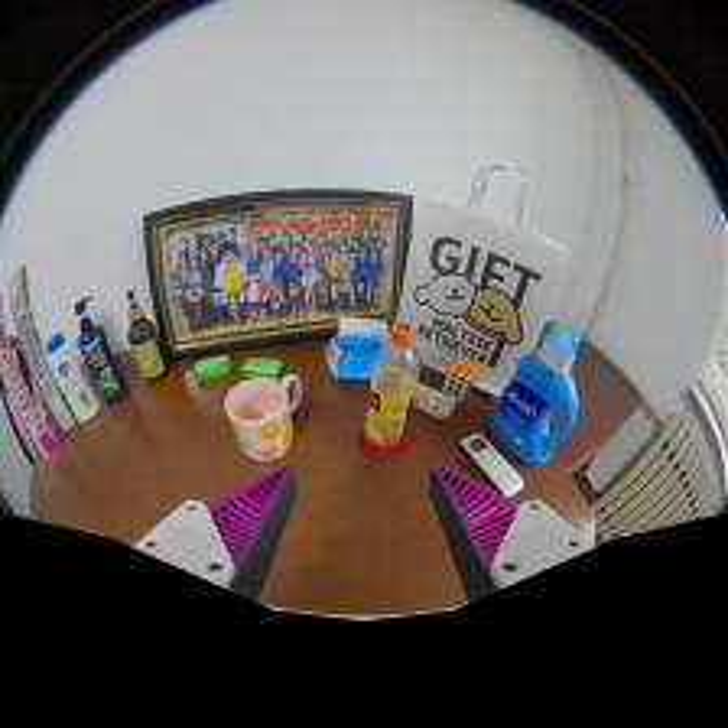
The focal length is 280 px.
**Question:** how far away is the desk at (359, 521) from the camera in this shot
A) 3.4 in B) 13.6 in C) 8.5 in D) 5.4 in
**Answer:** B) 13.6 in

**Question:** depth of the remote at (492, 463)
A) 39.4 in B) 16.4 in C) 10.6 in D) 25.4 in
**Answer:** B) 16.4 in

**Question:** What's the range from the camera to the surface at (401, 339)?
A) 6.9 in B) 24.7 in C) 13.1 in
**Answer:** C) 13.1 in

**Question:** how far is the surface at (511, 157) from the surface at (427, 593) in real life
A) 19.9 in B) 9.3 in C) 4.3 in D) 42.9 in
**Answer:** D) 42.9 in

